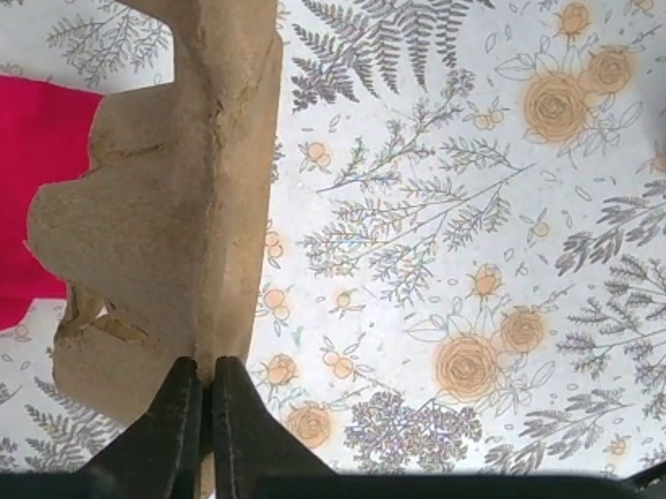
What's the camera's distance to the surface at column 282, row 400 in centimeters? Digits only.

43.1

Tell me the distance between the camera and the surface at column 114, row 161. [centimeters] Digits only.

16.0

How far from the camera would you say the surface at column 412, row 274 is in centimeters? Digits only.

44.7

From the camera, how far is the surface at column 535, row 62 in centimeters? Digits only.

46.3

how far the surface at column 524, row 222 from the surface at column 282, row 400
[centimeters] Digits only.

18.8

